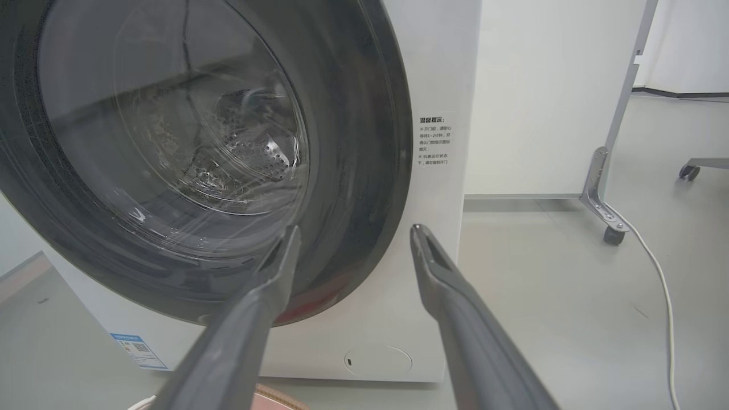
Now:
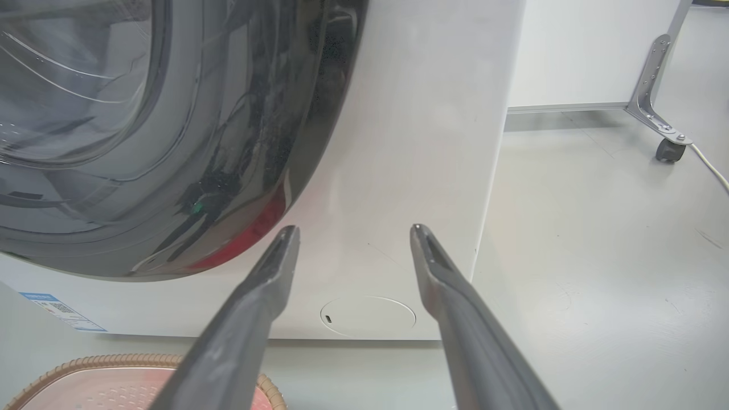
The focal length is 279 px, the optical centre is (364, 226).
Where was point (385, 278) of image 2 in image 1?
[393, 333]
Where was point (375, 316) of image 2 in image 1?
[383, 361]
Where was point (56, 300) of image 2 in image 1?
[140, 341]
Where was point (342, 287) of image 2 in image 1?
[363, 338]
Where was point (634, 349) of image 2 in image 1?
[573, 393]
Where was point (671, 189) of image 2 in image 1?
[613, 267]
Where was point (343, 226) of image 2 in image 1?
[369, 299]
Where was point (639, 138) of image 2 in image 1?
[592, 222]
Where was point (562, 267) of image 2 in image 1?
[524, 329]
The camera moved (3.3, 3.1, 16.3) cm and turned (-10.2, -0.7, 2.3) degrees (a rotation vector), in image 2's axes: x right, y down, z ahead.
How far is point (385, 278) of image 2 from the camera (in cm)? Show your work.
In image 1: (393, 333)
Lens distortion: small
Without the rotation = (393, 333) rotated by (10.2, 0.7, -2.3) degrees = (398, 278)
Shift in x = 398 - 385 = 13 px
Pixels from centre = 398 - 364 = 34 px
Depth = (focal length * move right - pixels from centre * move ahead) / shift = (279 * 3.3 - 34 * 16.3) / 13 = (920.7 - 554.2) / 13 = 366.5 / 13 = 28.2 cm
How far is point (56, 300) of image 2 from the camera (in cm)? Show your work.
In image 1: (140, 341)
Lens distortion: too large to triangulate
Estimated depth ~ 36.8 cm
